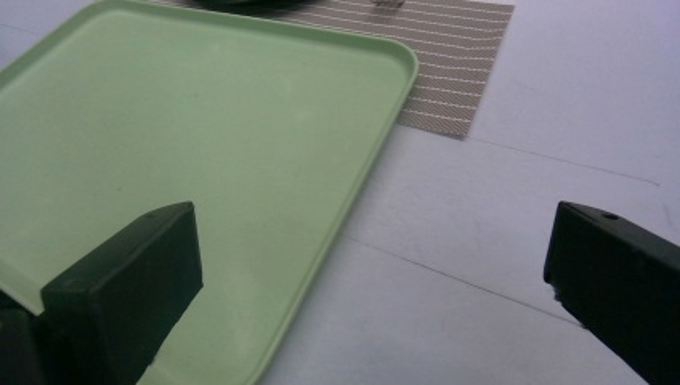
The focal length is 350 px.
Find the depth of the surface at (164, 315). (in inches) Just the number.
2.9

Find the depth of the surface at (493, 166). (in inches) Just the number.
8.3

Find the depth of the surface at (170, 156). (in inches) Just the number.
9.9

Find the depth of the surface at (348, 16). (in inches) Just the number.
12.2

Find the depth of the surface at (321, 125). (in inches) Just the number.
9.6

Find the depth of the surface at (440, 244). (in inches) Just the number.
7.5

